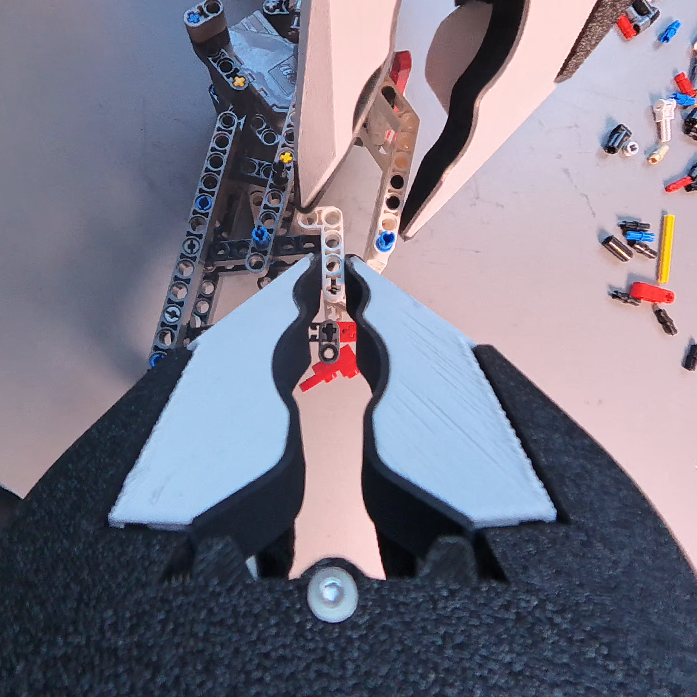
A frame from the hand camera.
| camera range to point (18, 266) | 0.192 m |
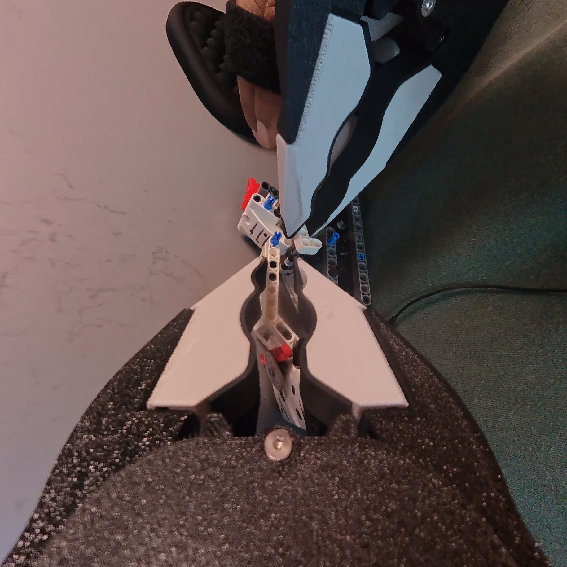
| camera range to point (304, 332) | 0.166 m |
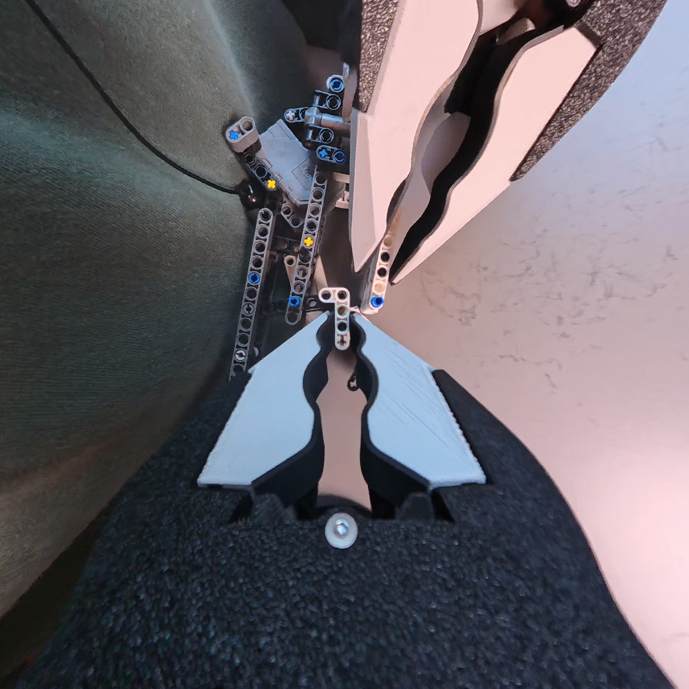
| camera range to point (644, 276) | 0.155 m |
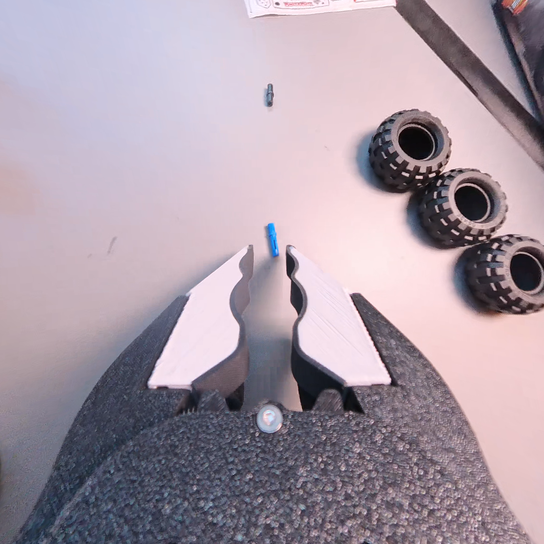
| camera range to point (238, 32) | 0.188 m |
